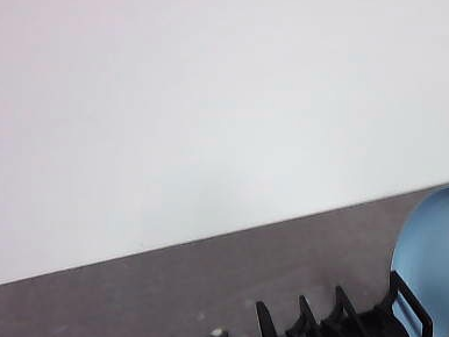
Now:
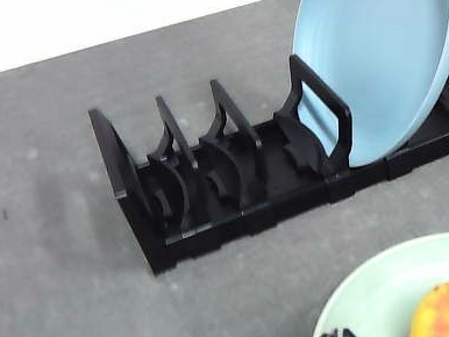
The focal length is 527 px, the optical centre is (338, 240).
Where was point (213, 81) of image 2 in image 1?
[338, 287]
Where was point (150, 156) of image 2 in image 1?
[287, 332]
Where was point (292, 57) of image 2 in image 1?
[392, 272]
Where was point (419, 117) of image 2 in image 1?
out of view
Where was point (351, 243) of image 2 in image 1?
out of view
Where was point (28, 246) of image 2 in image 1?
out of view
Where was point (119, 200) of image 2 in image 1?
out of view
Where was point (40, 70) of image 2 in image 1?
[205, 246]
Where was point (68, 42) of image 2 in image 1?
[226, 226]
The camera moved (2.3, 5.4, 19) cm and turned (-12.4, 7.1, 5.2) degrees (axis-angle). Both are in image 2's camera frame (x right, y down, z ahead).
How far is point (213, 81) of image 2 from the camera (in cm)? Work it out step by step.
Match in image 1: (338, 287)
Lens distortion: small
Corrected for the turn = (338, 287) rotated by (12.4, -7.1, -5.2) degrees = (271, 175)
Shift in y = 175 - 81 = 94 px
Pixels from centre = 175 - 240 = -65 px
Depth = (focal length * move down - pixels from centre * move ahead) / shift = (527 * 5.4 - (-65) * 19) / 94 = (2845.8 - (-1235)) / 94 = 4080.8 / 94 = 43.4 cm
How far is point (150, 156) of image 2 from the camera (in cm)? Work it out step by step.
Match in image 1: (287, 332)
Lens distortion: small
Corrected for the turn = (287, 332) rotated by (12.4, -7.1, -5.2) degrees = (225, 225)
Shift in x = 225 - 150 = 75 px
Pixels from centre = 225 - 338 = -113 px
Depth = (focal length * move right - pixels from centre * move ahead) / shift = (527 * 2.3 - (-113) * 19) / 75 = (1212.1 - (-2147)) / 75 = 3359.1 / 75 = 44.8 cm
